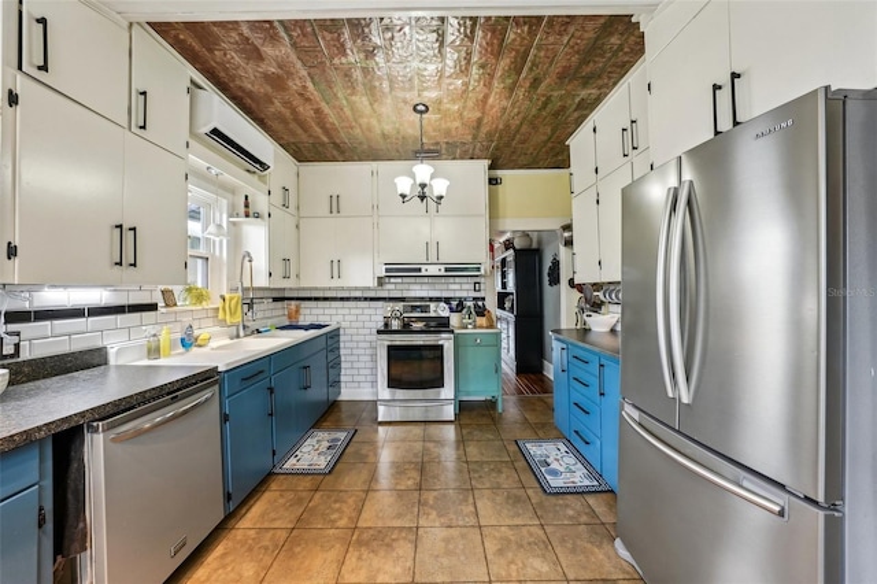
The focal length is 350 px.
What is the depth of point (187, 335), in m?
2.297
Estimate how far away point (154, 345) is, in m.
2.043
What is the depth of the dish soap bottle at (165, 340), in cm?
210.7
